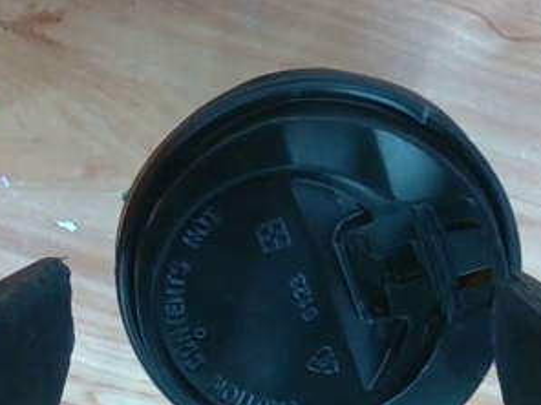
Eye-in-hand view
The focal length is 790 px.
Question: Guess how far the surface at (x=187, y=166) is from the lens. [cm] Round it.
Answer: It's about 16 centimetres away.

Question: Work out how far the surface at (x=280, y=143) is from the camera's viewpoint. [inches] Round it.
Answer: Somewhere near 6 inches.

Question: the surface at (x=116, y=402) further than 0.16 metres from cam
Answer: Yes.

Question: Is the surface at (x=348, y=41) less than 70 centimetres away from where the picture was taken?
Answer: Yes.

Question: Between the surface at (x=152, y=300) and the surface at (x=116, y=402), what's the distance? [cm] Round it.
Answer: Close to 15 centimetres.

